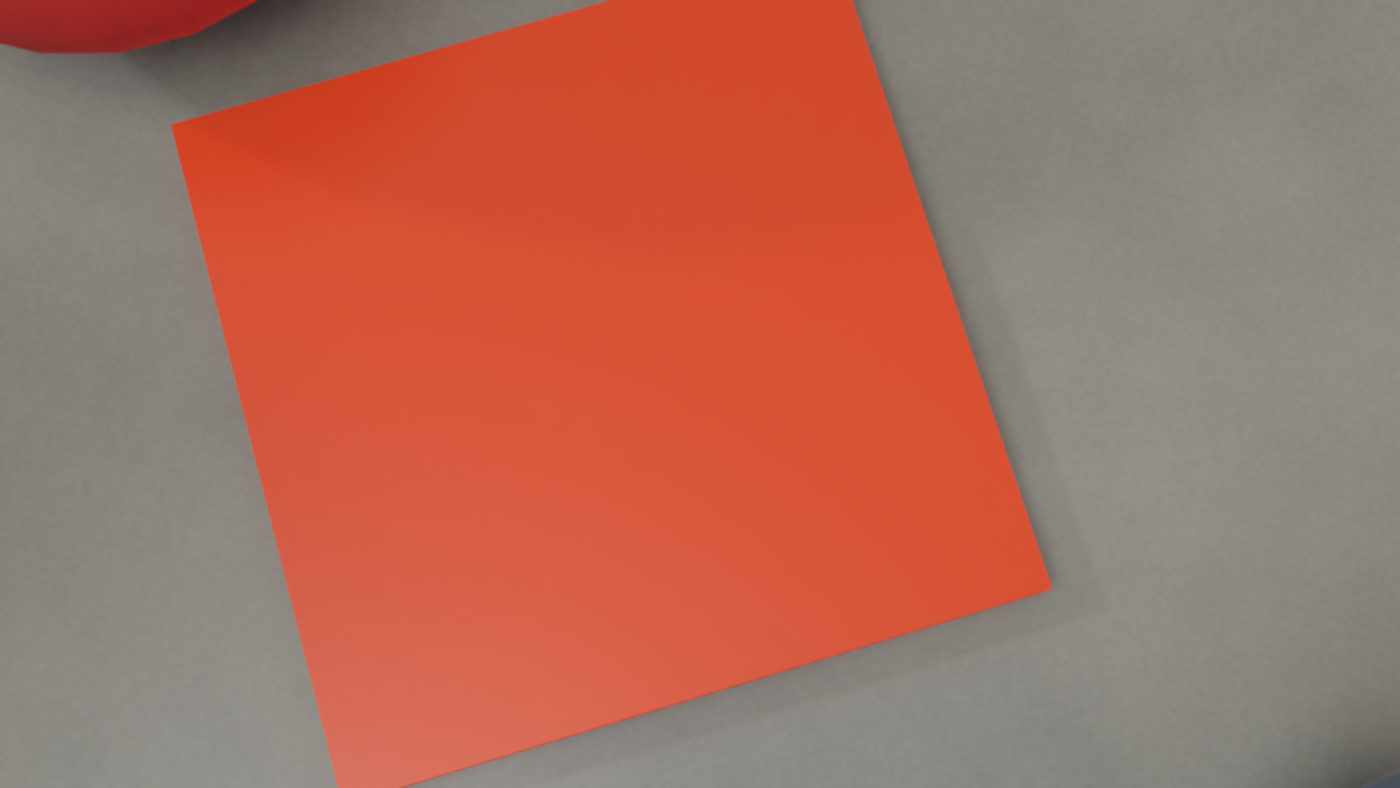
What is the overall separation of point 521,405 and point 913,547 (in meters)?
0.050

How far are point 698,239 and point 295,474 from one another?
57 mm

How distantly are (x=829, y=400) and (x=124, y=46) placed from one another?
9.2 centimetres

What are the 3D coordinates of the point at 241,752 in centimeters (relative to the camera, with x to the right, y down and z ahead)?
(-5.5, 4.3, 20.5)

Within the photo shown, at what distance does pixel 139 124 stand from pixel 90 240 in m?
0.016

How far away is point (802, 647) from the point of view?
0.202 meters

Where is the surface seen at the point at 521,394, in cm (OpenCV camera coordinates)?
(-2.2, 0.0, 20.8)

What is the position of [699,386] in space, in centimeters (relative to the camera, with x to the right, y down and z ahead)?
(0.0, -0.1, 20.8)

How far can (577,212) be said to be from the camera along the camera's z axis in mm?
213

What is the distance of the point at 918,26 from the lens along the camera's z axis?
0.729 feet

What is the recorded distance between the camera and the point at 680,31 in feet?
0.713

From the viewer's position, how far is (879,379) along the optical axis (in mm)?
208

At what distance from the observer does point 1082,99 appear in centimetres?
22.0

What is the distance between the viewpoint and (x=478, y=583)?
20.4 cm

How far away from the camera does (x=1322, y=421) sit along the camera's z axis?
0.695 ft

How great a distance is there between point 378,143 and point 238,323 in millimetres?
28

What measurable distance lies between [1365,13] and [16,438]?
7.08 inches

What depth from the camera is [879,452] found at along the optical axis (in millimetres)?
207
